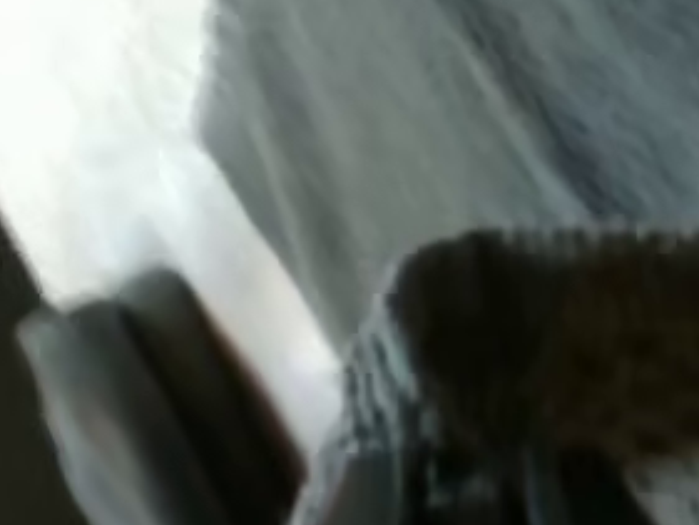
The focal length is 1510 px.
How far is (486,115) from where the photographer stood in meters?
0.257

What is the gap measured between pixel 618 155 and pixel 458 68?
0.138 feet

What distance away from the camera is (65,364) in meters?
0.477

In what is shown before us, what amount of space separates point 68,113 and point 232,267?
119mm

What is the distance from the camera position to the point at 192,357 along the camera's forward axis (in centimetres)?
48.6

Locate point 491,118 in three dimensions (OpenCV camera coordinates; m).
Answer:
(0.024, -0.025, 0.256)

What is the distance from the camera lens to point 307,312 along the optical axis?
397 millimetres

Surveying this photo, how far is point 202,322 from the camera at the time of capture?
0.492 m

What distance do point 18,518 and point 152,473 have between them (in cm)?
79.5

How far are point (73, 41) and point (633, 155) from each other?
286 millimetres

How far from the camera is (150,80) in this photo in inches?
16.69

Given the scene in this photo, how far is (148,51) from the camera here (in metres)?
0.412

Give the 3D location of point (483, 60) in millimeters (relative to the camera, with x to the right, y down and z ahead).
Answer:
(22, -33, 249)

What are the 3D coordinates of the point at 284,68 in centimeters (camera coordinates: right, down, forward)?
(-1.4, -4.2, 32.9)

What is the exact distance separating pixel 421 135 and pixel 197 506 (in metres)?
0.223

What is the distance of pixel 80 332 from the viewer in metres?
0.478

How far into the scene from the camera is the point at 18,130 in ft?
1.999

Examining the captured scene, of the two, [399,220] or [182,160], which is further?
[182,160]

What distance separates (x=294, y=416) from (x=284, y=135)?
13.0 cm
